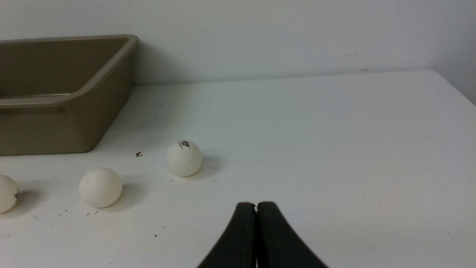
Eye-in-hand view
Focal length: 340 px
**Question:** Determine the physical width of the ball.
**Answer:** Approx. 38 mm

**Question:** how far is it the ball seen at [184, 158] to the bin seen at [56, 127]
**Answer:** Approx. 162 mm

